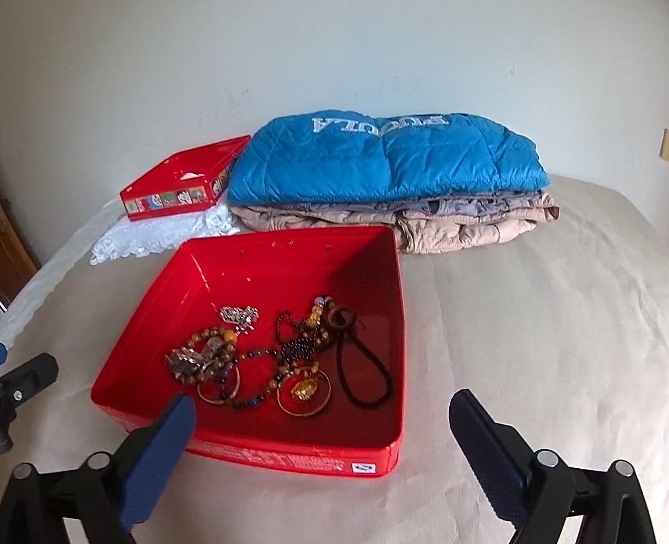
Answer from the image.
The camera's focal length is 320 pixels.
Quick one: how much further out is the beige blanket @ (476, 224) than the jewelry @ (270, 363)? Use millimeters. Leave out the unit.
108
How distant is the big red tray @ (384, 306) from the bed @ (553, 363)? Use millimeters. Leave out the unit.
187
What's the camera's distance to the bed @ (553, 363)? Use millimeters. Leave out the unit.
243
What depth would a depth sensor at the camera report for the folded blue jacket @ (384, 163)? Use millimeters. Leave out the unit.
409
